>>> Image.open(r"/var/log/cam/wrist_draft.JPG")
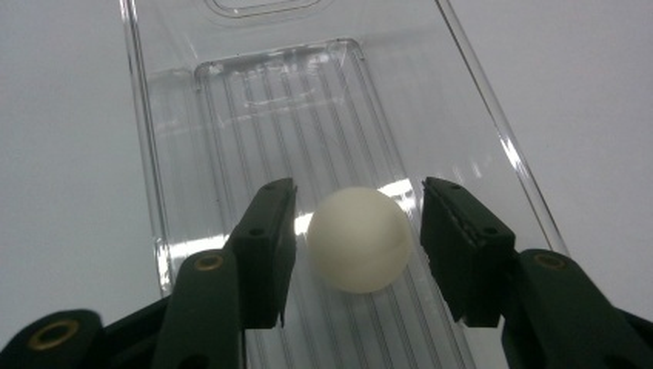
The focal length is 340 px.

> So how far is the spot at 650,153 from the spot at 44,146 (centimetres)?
approx 31.7 cm
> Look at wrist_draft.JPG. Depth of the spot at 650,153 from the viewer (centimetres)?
The spot at 650,153 sits about 18.4 cm away.
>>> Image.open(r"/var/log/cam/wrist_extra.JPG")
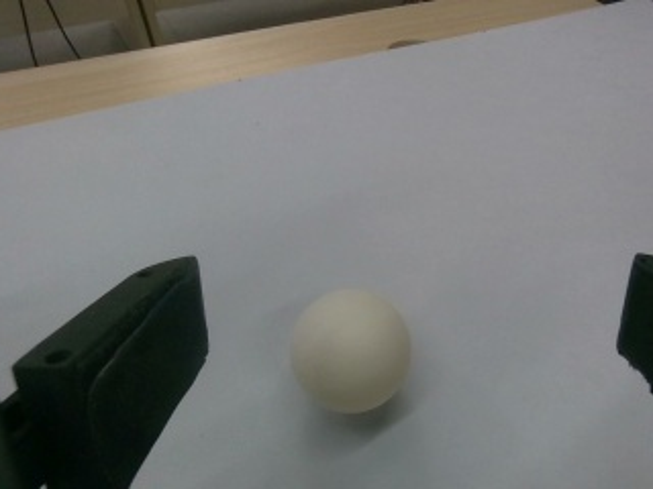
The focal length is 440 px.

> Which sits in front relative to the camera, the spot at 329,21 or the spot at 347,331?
That's the spot at 347,331.
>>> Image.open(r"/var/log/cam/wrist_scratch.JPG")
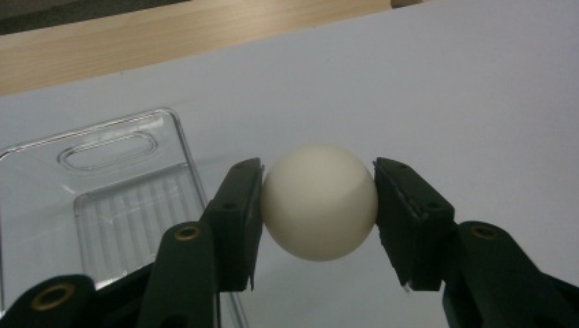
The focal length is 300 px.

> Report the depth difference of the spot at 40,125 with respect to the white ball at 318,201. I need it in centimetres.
The spot at 40,125 sits 16.1 cm further back.
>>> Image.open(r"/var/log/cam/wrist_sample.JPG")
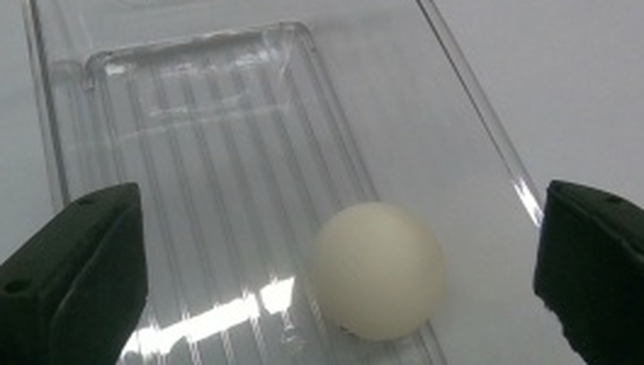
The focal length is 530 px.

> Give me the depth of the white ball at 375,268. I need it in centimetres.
14.5 cm or so.
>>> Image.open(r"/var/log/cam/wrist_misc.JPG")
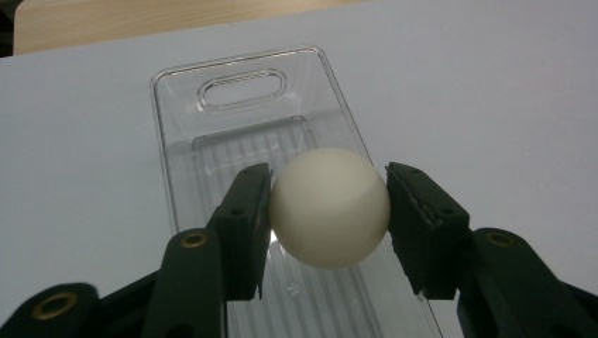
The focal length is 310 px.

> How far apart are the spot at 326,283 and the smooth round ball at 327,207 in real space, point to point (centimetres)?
Estimated: 13.2 cm.
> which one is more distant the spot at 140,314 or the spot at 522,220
The more distant is the spot at 522,220.
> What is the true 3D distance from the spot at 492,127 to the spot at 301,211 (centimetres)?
24.0 cm or so.
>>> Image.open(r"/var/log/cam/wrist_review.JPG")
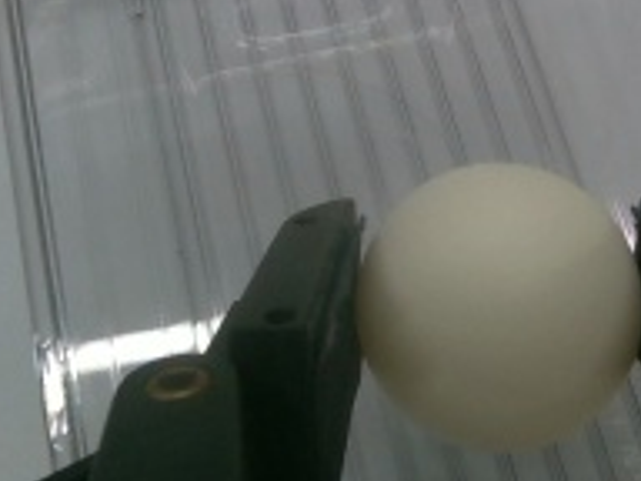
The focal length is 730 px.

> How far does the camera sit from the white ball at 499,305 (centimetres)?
8.3 cm from the camera.
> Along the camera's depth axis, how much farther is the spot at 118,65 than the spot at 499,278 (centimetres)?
by 9.5 cm
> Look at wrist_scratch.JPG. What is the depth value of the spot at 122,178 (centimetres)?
I'd say 23.3 cm.
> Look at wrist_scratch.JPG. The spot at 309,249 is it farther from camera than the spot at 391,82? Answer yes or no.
No
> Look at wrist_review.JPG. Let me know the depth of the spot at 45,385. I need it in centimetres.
Roughly 16.3 cm from the viewpoint.
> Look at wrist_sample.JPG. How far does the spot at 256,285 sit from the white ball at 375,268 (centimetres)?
Roughly 4.9 cm in a straight line.
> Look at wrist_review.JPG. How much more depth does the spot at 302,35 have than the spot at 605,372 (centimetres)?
9.3 cm behind.
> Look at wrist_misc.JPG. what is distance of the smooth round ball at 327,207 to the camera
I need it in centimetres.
Roughly 8.6 cm.
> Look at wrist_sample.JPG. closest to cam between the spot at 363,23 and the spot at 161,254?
The spot at 161,254 is closer to the camera.
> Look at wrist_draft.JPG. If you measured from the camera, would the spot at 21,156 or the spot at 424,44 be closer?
I'd say the spot at 21,156.
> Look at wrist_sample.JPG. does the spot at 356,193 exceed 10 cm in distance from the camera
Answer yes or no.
Yes
